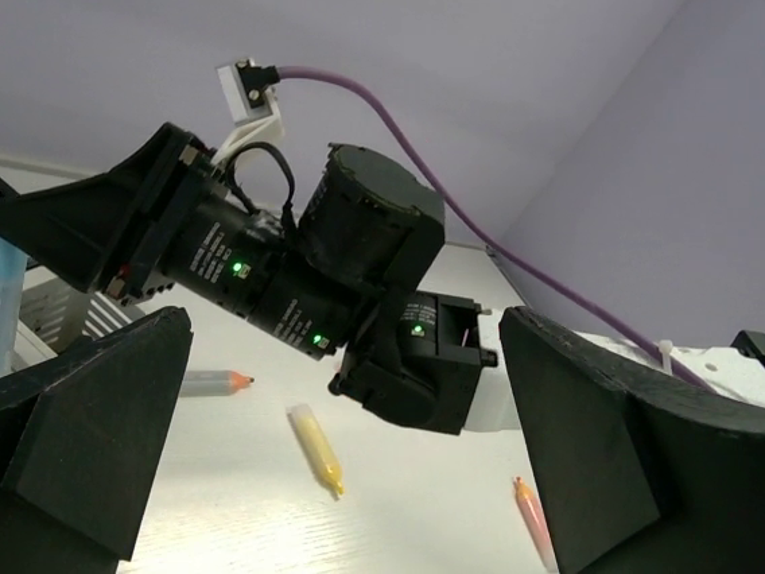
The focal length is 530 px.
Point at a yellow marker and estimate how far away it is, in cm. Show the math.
Position in the image: (305, 425)
Edges: (296, 405), (340, 493)
Span in pixels = √((340 - 296)² + (493 - 405)²) = 98 px
Actual span ≈ 10.1 cm
Distance = focal length · actual span / span in pixels = 530 · 10.1 / 98 = 54.6 cm
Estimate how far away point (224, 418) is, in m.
0.52
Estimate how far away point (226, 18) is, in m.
0.67
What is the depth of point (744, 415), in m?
0.07
